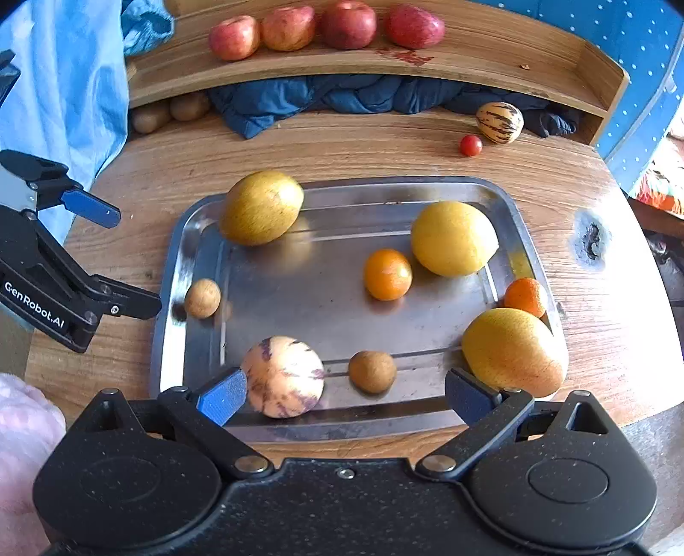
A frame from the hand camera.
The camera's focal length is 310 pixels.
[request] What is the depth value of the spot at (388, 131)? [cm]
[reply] 32.0 cm
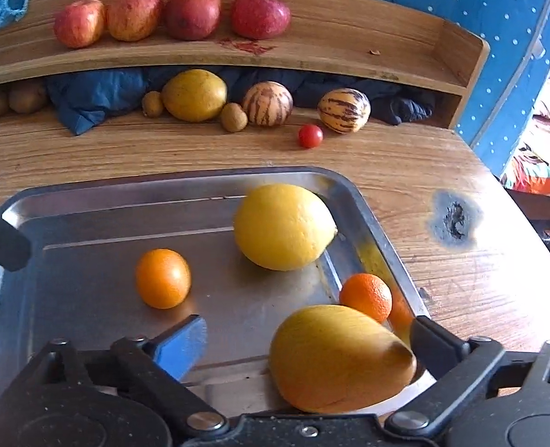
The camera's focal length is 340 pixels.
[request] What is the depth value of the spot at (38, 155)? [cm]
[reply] 29.0 cm
